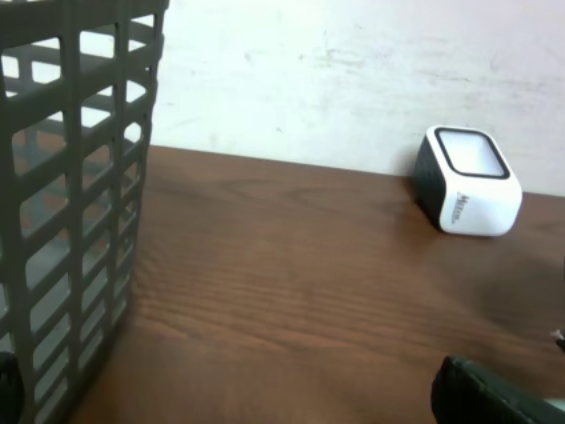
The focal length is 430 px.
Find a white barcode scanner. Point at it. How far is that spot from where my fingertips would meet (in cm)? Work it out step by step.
Where the fingertips would meet: pixel (219, 378), depth: about 9.5 cm
White barcode scanner: pixel (467, 183), depth: about 45.6 cm
Forward = object depth - fingertip depth = 45.6 - 9.5 = 36.1 cm
Right of the fingertips: about 25.8 cm
Down from the fingertips: about -7.8 cm
Total distance = sqrt(forward^2 + right^2 + down^2) = sqrt(36.1^2 + 25.8^2 + (-7.8)^2) = 45.1 cm
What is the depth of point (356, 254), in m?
0.44
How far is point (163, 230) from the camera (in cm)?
43.8
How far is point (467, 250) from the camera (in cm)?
46.7
